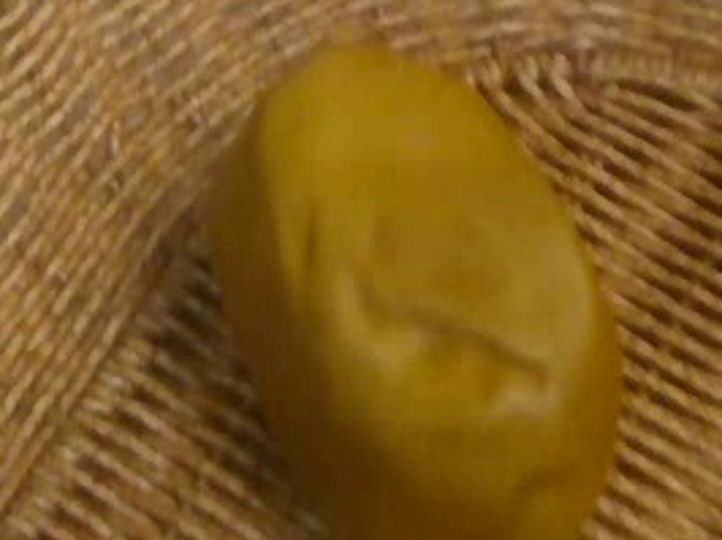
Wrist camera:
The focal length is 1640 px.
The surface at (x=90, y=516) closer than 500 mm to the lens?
Yes
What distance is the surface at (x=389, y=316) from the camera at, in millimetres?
About 253 mm from the camera.
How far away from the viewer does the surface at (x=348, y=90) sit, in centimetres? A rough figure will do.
Maybe 27 cm.
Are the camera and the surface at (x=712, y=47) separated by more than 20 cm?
Yes
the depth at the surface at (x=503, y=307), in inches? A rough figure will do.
About 10 in.
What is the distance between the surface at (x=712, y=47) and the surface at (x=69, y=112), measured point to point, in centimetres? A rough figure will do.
12 cm or so.
